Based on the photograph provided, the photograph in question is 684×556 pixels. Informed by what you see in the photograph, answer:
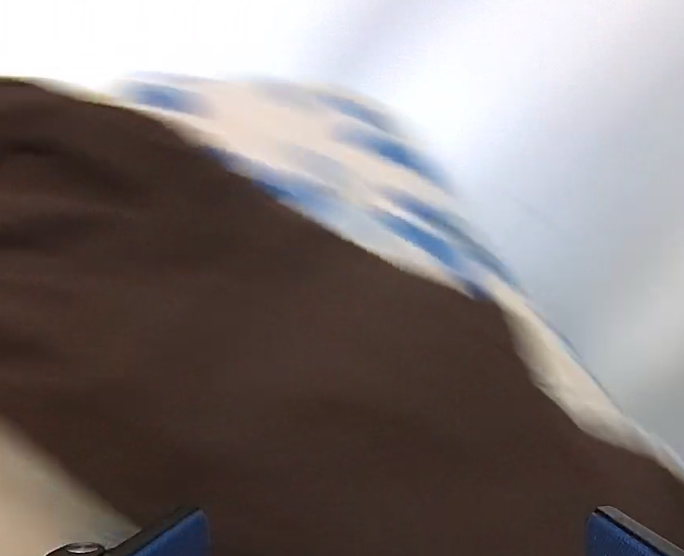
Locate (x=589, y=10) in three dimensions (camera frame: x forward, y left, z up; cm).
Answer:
(42.0, -19.1, 22.4)

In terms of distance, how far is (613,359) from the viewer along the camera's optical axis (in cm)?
52.1

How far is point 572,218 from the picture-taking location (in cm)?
49.8

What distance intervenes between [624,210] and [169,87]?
0.370m

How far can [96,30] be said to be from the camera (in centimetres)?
43.7

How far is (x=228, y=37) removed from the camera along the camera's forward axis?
53.5 cm

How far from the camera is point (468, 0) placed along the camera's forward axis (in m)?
0.465

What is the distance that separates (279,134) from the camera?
406 millimetres

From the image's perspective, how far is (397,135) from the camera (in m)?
0.498

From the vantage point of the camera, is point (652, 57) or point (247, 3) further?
point (247, 3)

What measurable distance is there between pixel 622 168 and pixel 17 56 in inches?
19.44

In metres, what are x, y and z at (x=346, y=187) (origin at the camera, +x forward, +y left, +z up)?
(0.409, -0.002, 0.063)

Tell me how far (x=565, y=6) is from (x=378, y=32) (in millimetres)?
163

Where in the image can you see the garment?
(247, 335)

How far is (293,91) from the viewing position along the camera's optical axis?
1.489ft

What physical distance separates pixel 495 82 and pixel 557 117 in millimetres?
62

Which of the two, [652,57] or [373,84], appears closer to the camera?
[652,57]
